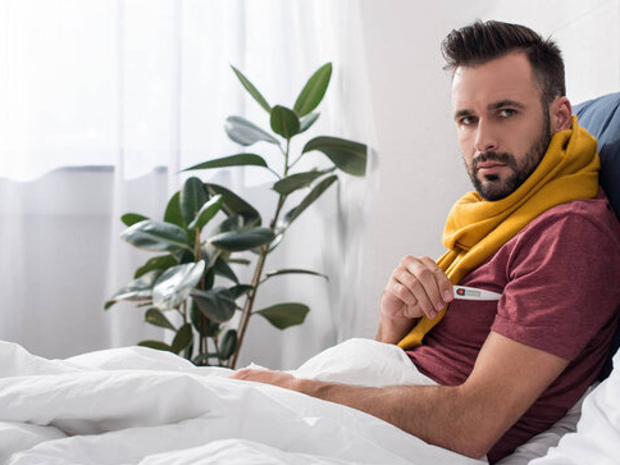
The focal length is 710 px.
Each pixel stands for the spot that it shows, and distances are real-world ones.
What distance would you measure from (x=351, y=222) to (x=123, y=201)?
0.78 m

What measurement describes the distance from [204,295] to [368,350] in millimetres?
865

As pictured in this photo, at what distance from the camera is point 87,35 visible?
95.9 inches

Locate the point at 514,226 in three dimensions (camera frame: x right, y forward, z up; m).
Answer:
(0.32, 1.14, 0.01)

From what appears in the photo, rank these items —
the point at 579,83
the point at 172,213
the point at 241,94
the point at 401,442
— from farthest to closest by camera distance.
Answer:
the point at 241,94, the point at 172,213, the point at 579,83, the point at 401,442

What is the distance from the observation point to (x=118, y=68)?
7.86 ft

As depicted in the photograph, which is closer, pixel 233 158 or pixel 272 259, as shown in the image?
pixel 233 158

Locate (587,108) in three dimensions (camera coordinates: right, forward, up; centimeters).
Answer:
(51, 132, 23)

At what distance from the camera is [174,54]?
241cm

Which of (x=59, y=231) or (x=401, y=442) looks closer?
(x=401, y=442)

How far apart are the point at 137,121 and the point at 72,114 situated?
0.23 metres

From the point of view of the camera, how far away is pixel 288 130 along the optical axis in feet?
7.03

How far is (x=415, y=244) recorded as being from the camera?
207 cm

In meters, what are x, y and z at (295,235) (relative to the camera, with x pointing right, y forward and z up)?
(-0.05, 2.51, -0.01)

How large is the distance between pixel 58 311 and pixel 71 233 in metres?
0.28

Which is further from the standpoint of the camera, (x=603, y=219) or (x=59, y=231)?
(x=59, y=231)

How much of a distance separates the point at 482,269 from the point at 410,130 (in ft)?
3.24

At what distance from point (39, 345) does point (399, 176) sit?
1381mm

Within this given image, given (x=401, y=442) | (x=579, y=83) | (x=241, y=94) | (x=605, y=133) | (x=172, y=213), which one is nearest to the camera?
(x=401, y=442)

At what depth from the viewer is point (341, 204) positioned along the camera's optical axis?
231 cm

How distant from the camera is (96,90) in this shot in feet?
8.05

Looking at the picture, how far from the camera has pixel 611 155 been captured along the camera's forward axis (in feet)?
3.69

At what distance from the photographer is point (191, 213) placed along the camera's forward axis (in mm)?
2016
